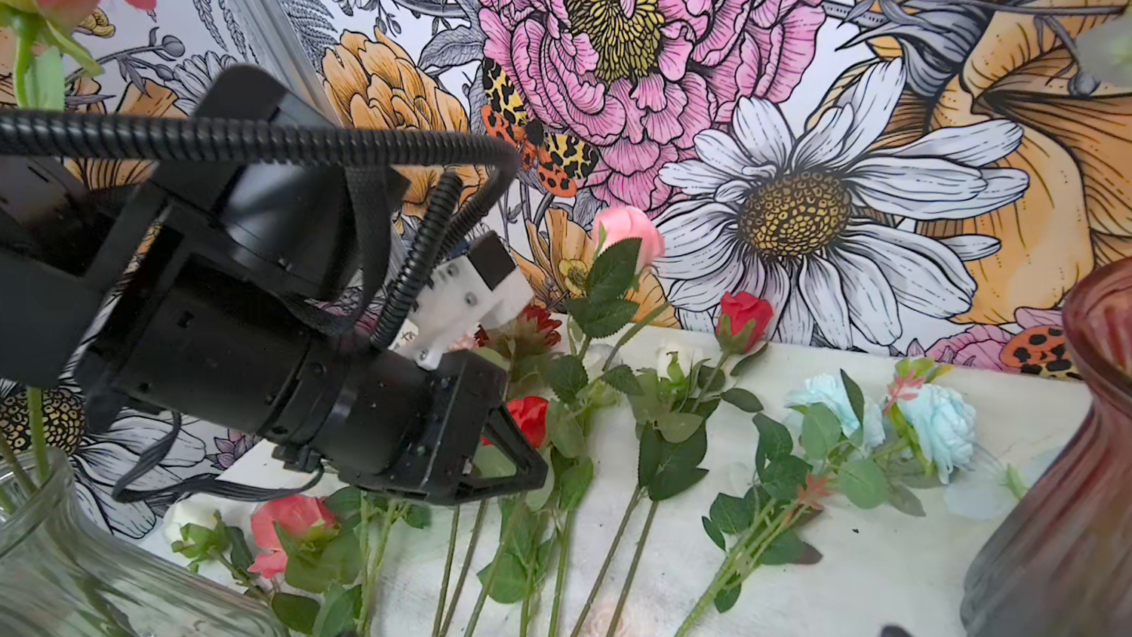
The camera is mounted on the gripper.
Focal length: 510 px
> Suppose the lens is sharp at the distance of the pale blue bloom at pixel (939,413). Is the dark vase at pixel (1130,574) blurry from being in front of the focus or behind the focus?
In front of the focus
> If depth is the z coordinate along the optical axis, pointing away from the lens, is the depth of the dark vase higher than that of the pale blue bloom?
No
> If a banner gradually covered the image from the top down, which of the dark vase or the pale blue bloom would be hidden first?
The pale blue bloom
